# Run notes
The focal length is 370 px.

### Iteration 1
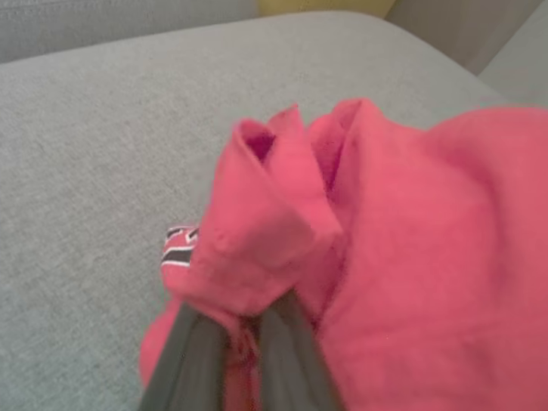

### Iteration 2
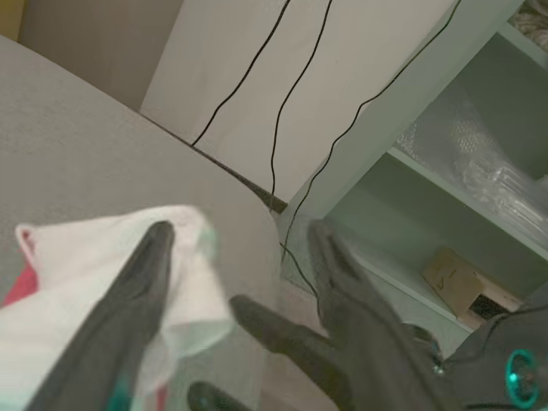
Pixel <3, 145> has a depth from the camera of 31.3cm.
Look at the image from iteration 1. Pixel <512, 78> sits 90.6cm from the camera.
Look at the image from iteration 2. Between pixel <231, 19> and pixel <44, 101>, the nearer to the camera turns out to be pixel <44, 101>.
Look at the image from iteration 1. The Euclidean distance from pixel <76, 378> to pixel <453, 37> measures 80.5cm.
